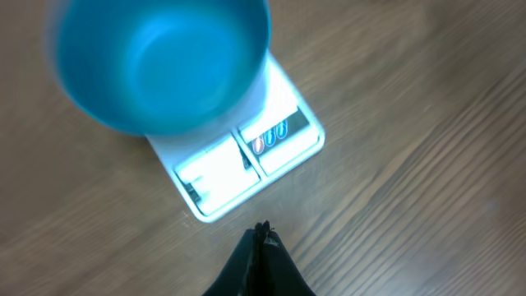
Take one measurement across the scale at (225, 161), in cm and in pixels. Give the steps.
Actual size ≈ 15.6 cm
Edges: (174, 183), (302, 97)
Size in the image = √((302 - 174)² + (183 - 97)²) = 154 px
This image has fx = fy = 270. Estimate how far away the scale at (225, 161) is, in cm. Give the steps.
Depth = focal length × actual size / size in the image = 270 × 15.6 / 154 = 27.4 cm
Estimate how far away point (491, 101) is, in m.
0.30
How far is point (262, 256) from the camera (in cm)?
7.5
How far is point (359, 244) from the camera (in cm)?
26.7
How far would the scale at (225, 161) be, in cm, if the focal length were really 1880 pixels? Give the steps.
Depth = focal length × actual size / size in the image = 1880 × 15.6 / 154 = 190.4 cm
